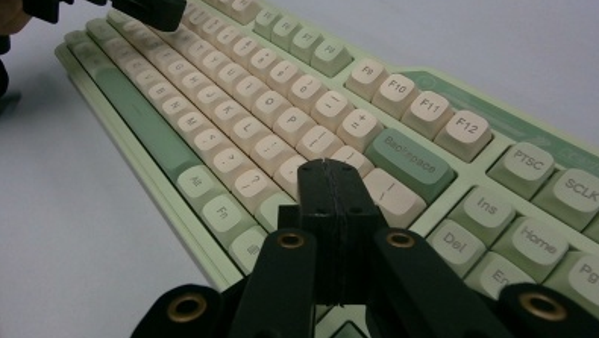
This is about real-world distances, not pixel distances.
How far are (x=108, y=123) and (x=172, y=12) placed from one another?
0.079 meters

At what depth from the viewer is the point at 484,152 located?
0.475 ft

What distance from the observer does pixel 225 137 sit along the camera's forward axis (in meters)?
0.172

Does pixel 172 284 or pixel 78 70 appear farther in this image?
pixel 78 70

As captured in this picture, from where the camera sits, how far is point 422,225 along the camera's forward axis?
0.434 feet

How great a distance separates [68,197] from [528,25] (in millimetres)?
326

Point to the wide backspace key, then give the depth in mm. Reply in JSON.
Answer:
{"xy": [410, 164], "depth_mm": 139}

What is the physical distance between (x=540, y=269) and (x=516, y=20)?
0.661 feet

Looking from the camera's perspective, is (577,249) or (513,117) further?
(513,117)

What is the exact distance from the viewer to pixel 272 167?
0.508ft

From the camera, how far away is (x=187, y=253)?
166 mm

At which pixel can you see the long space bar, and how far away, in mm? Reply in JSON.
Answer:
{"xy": [137, 120], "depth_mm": 188}

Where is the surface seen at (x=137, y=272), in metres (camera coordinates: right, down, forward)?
(-0.082, 0.052, 0.164)

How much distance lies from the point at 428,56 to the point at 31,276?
0.889 ft

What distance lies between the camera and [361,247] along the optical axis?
78 millimetres

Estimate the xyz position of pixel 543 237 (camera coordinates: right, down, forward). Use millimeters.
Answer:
(85, 24, 115)

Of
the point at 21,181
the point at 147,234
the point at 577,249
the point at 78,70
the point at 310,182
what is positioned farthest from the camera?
the point at 78,70

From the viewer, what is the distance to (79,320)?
154mm

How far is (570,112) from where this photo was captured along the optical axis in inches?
7.25
